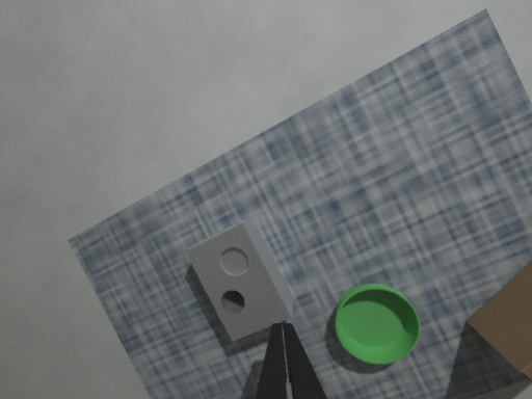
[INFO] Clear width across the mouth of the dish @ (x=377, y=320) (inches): 2.0 inches
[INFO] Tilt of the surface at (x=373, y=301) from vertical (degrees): 90°
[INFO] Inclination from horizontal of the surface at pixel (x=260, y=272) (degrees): 1°
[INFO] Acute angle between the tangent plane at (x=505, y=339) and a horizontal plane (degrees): 90°
